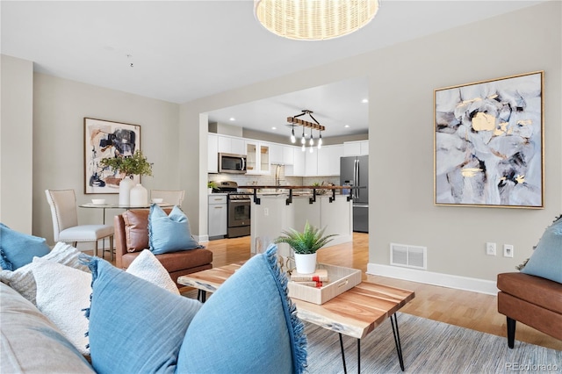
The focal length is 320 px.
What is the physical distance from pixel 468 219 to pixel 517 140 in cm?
83

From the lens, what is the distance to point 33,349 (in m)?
0.53

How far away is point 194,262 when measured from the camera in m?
2.96

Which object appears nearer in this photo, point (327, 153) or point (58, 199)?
point (58, 199)

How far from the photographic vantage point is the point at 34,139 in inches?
174

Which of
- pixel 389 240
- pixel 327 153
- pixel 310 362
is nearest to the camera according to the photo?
pixel 310 362

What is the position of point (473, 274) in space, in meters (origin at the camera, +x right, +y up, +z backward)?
(1.89, -0.86, -3.15)

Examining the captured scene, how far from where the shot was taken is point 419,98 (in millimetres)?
3453

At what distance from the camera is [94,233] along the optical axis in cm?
390

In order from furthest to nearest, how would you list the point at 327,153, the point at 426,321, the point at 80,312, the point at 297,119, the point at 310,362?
the point at 327,153, the point at 297,119, the point at 426,321, the point at 310,362, the point at 80,312

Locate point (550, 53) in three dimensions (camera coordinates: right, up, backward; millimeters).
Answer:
(2329, 1159, -2781)

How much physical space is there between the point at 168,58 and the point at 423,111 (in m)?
3.07

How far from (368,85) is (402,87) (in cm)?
61

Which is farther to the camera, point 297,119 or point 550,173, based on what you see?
point 297,119

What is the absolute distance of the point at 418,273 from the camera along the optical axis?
136 inches

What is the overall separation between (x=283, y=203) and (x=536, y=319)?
3.59 meters

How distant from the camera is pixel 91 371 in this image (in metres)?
0.58

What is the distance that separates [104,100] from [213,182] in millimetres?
2599

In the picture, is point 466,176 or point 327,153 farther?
point 327,153

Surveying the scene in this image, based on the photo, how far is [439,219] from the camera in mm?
3332

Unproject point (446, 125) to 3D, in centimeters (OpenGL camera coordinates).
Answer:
(167, 62, -325)

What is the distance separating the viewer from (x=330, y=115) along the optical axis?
6199mm

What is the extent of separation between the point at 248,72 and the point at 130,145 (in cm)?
247
